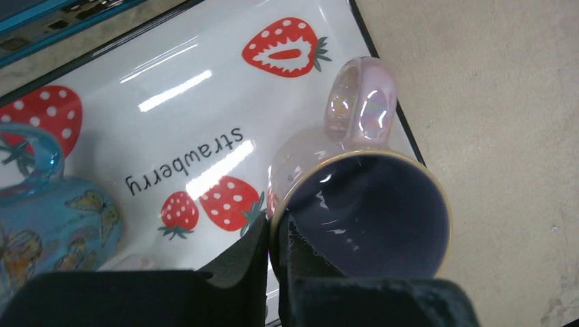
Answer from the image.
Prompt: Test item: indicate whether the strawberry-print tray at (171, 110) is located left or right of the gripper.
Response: left

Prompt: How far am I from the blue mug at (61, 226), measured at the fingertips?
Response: about 14.5 cm

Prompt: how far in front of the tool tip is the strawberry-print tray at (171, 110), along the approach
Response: about 11.3 cm

